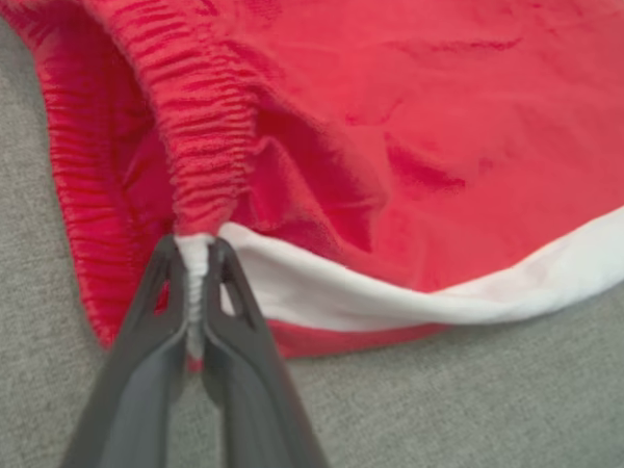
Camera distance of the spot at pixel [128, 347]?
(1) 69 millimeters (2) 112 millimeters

1

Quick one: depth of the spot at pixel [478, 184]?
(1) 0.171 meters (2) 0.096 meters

1

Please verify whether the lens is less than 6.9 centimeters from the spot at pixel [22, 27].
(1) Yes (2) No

2

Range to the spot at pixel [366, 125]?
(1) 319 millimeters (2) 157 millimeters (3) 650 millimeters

2

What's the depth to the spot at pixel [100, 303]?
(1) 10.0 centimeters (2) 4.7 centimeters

1

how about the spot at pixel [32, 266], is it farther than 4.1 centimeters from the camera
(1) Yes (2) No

1

